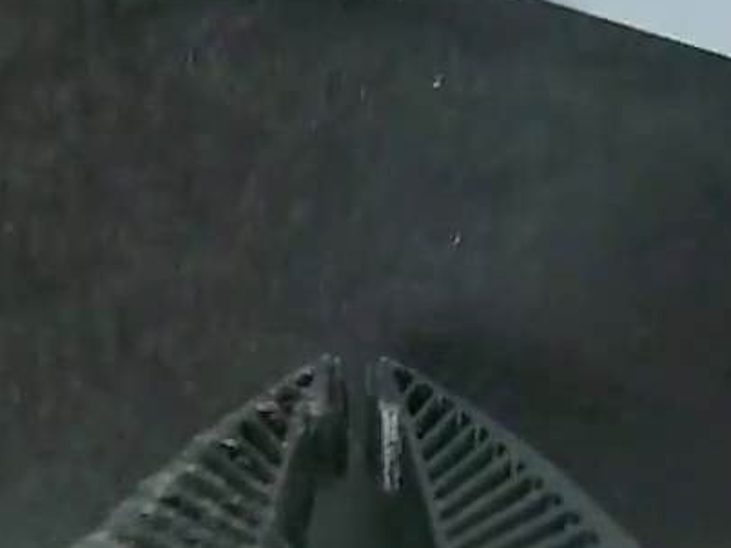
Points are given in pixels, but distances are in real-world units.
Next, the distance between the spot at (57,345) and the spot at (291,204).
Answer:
5.0 cm
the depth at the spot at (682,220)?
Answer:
16.6 cm
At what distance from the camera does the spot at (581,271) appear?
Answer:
16.3 cm
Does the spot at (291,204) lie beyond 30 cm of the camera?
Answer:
nope
